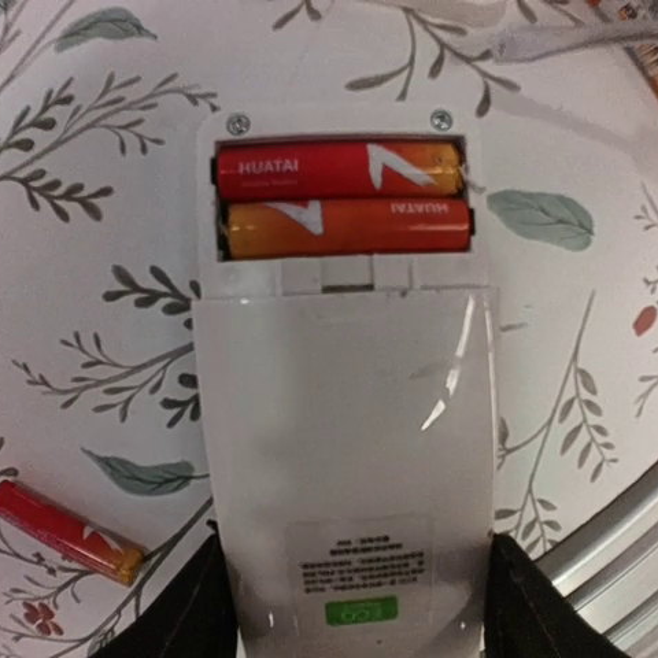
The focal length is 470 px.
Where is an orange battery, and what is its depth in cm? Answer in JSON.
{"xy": [285, 229], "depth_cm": 7.7}
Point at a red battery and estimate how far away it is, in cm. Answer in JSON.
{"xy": [87, 544], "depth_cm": 9.3}
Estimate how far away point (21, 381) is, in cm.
9.3
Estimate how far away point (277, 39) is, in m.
0.085
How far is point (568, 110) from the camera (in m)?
0.091
